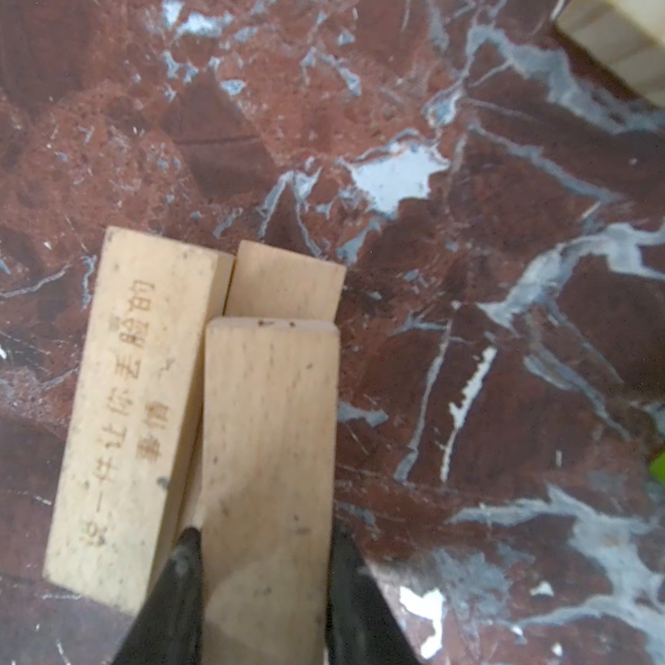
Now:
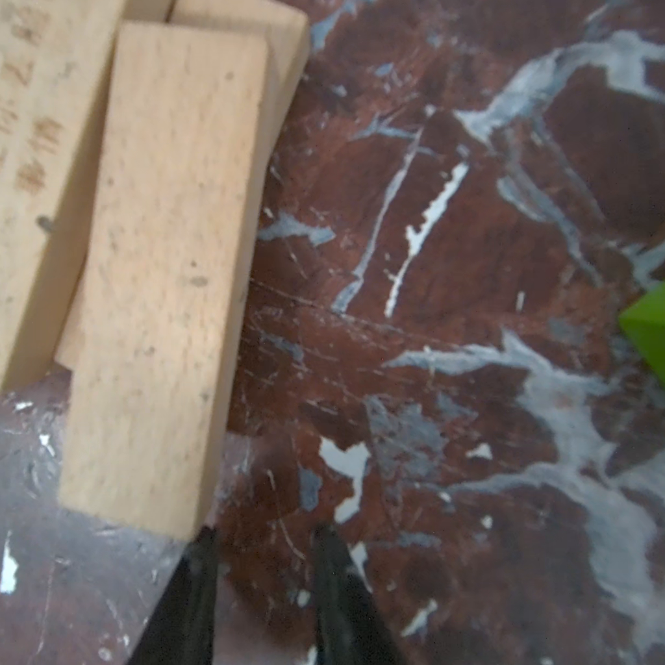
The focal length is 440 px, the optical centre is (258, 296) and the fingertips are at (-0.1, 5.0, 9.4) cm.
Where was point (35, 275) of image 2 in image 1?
[160, 523]
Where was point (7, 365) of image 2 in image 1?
[146, 594]
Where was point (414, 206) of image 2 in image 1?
[453, 386]
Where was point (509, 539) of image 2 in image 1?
[579, 663]
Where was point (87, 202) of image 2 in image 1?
[193, 461]
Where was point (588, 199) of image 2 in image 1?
[606, 367]
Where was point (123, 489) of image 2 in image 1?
out of view
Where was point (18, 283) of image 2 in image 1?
[148, 530]
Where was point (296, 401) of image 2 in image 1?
[373, 558]
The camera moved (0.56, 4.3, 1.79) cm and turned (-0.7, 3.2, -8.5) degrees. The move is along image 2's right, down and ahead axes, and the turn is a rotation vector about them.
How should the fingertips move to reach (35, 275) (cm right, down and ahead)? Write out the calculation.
Same point in image 1: (160, 523)
Lens distortion: small, but non-square pixels can throw off triangulation
Depth by eye ≈ 7.4 cm
Right of the camera = (x − centre x) × depth ÷ focal length = (35 − 258) × 7.4 ÷ 440 = -3.8 cm
Down from the camera = (y − centre y) × depth ÷ focal length = (275 − 296) × 7.4 ÷ 440 = -0.4 cm
Offset = (right, down, depth) − fingertips = (-3.8, -0.4, 7.4) − (-0.1, 5.0, 9.4) = (-3.7, -5.4, -2.0) cm
Between the fingers? no
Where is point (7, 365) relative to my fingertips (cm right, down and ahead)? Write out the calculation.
Same point in image 1: (146, 594)
Lens distortion: small, but non-square pixels can throw off triangulation
Depth by eye ≈ 7.6 cm
Right of the camera = (x − centre x) × depth ÷ focal length = (7 − 258) × 7.6 ÷ 440 = -4.3 cm
Down from the camera = (y − centre y) × depth ÷ focal length = (365 − 296) × 7.6 ÷ 440 = 1.2 cm
Offset = (right, down, depth) − fingertips = (-4.3, 1.2, 7.6) − (-0.1, 5.0, 9.4) = (-4.2, -3.8, -1.8) cm
Between the fingers? no
